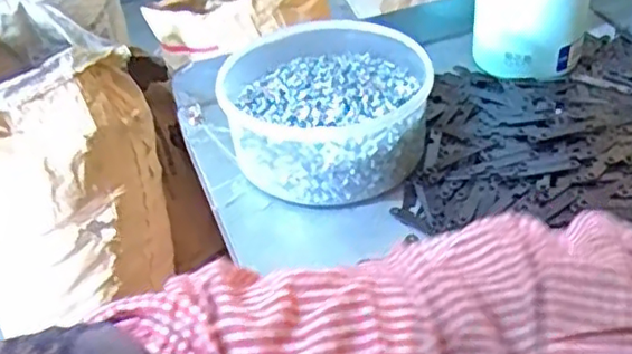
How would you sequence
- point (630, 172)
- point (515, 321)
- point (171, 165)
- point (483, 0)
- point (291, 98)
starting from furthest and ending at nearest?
point (171, 165) > point (483, 0) > point (291, 98) > point (630, 172) > point (515, 321)

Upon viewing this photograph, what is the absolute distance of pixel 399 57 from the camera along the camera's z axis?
56.2 centimetres

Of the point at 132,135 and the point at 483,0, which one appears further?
the point at 132,135

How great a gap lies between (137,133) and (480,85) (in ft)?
2.641

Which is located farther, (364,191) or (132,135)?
(132,135)

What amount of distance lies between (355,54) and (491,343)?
0.347 m

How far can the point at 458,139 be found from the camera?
531 mm

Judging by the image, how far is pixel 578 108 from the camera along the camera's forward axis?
533 millimetres

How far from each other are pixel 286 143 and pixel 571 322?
0.272 m

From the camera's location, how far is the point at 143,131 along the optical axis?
4.185 ft

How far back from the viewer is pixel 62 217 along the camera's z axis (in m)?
1.194

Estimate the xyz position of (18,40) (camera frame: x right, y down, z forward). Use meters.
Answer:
(-0.584, -0.268, 1.458)

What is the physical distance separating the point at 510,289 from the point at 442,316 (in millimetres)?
32

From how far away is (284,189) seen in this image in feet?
1.622

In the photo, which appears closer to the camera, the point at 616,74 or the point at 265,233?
the point at 265,233

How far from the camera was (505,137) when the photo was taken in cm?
51.4

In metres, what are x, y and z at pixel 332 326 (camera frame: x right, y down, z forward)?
(0.006, 0.056, 0.266)

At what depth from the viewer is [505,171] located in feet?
1.582

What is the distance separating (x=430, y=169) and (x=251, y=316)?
27.7 cm

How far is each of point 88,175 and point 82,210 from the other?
0.059 meters

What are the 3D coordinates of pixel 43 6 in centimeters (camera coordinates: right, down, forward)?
(-53.8, -33.8, 146.5)

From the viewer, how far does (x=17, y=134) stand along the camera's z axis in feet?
3.847

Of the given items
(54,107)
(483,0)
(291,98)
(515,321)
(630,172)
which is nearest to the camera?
(515,321)
